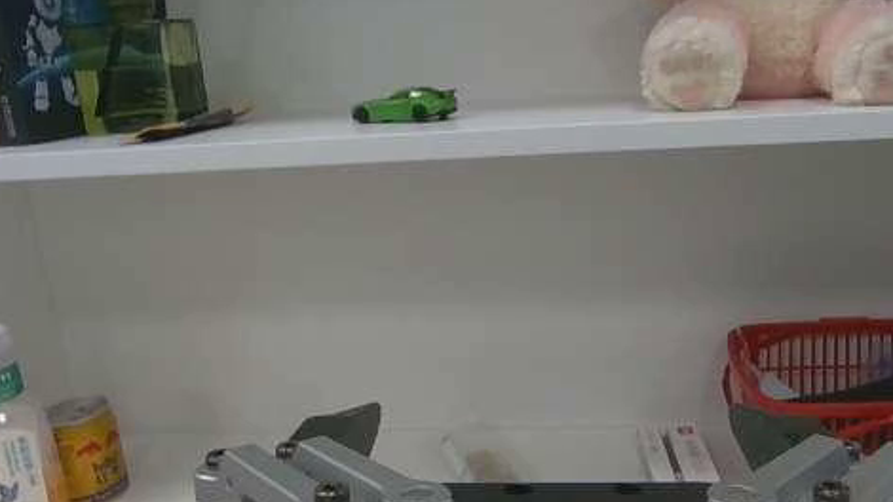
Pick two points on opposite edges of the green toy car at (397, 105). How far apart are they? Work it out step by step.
Real span ≈ 7.9 cm
Opposite edges: (353, 107), (456, 103)
Apparent span = √((456 - 353)² + (107 - 103)²) = 103 px
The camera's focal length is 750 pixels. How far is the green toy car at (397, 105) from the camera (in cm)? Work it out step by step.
Depth = focal length × real span / apparent span = 750 × 7.9 / 103 = 57.5 cm
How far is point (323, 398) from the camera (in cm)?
80.8
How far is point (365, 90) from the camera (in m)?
0.72
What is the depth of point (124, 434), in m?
0.83
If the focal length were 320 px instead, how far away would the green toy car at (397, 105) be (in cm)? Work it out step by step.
Depth = focal length × real span / apparent span = 320 × 7.9 / 103 = 24.5 cm
